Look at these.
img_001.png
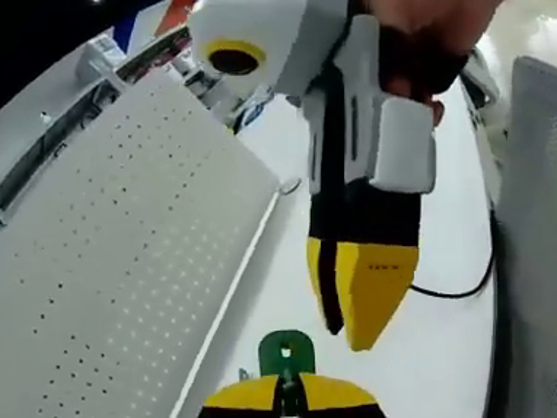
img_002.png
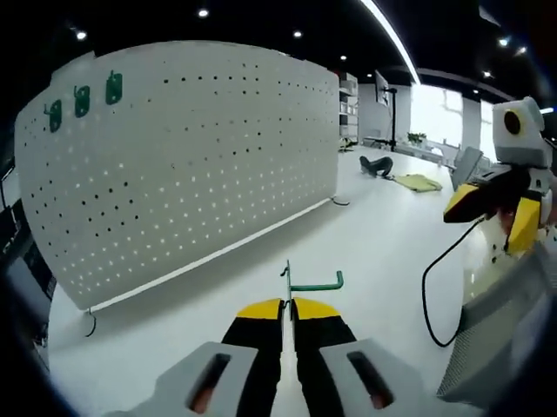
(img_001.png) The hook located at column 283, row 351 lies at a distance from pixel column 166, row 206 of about 0.409 metres.
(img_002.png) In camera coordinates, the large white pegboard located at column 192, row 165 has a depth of 0.243 metres.
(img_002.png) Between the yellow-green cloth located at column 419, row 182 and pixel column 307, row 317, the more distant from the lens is the yellow-green cloth located at column 419, row 182.
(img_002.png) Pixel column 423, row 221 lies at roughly 0.404 metres from the camera.
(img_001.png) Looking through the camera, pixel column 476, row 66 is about 0.776 metres away.
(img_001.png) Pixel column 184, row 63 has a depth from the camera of 2.918 metres.
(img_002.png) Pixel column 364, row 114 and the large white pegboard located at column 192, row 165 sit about 5.593 metres from each other.
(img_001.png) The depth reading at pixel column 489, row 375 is 0.179 metres.
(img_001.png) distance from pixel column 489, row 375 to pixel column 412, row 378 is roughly 0.073 metres
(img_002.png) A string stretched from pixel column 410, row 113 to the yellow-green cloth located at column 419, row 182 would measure 5.177 metres.
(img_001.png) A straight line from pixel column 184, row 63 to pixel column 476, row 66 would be 2.903 metres long.
